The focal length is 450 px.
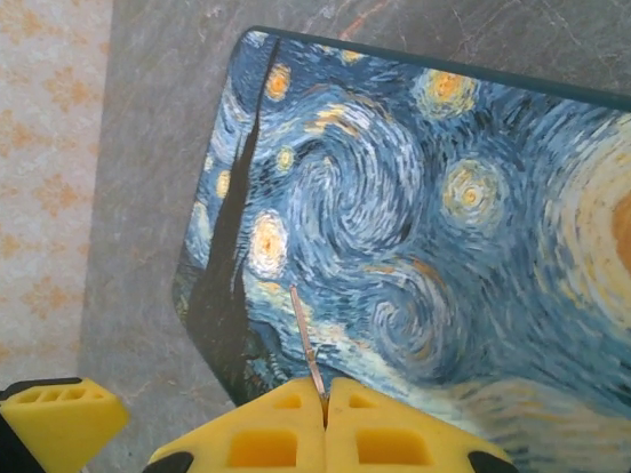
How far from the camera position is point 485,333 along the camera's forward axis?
0.091m

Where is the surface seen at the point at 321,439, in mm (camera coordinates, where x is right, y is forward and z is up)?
(1, 68, -31)

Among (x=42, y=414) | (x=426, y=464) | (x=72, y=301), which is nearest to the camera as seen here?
(x=426, y=464)

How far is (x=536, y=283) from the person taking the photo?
83 millimetres

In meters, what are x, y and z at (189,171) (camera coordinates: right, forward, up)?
(-0.105, 0.375, 0.054)

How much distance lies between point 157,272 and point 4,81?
364mm

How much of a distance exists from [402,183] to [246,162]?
0.241ft

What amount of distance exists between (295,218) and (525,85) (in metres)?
0.076

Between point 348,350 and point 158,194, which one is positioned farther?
point 158,194

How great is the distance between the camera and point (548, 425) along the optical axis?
0.264 ft

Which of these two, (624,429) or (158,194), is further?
(158,194)

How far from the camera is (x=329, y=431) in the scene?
70mm

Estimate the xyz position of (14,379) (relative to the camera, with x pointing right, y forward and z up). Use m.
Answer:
(-0.405, 0.608, -0.193)

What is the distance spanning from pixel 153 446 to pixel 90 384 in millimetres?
181

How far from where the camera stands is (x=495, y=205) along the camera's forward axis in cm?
9.0

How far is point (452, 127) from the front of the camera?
9.8 cm

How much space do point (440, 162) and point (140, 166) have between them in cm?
42.2

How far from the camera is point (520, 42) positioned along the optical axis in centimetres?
16.5

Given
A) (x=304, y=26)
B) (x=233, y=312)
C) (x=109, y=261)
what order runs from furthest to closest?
(x=109, y=261)
(x=304, y=26)
(x=233, y=312)

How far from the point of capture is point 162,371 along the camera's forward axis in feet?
1.287

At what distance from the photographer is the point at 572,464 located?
0.254ft

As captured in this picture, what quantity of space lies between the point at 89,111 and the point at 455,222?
0.654 m

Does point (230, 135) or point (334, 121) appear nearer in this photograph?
point (334, 121)
